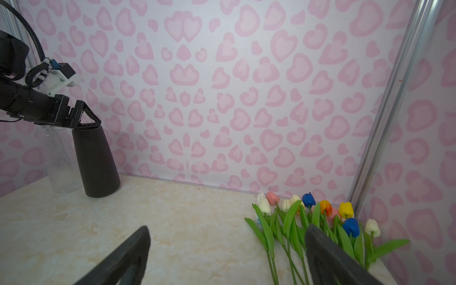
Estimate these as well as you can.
**Question:** Looking at this picture, how long is the black vase, in cm? Return JSON.
**Answer:** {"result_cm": 21.6}

**Question:** Guess how far the orange tulip at (325, 206) is from the lens. I need it in cm. Return JSON.
**Answer:** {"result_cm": 43.9}

